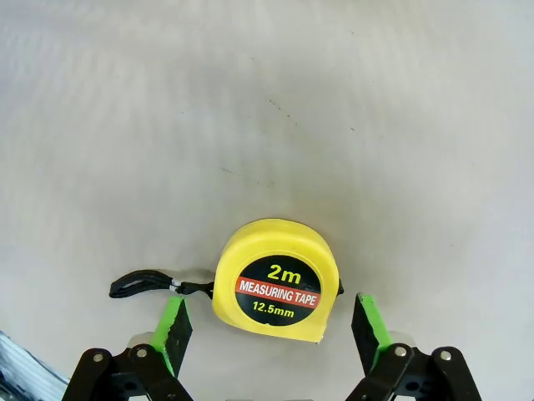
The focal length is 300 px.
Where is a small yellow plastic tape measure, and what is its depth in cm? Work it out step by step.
Location: (277, 276)
Opposite edges: (217, 267), (338, 288)
Span in the image = √((338 − 217)² + (288 − 267)²) = 123 px
Physical span ≈ 5.6 cm
Distance from the camera = focal length × physical span ÷ span in the image = 300 × 5.6 ÷ 123 = 13.7 cm
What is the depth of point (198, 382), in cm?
18.5
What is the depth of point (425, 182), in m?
0.137
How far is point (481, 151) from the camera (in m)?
0.131
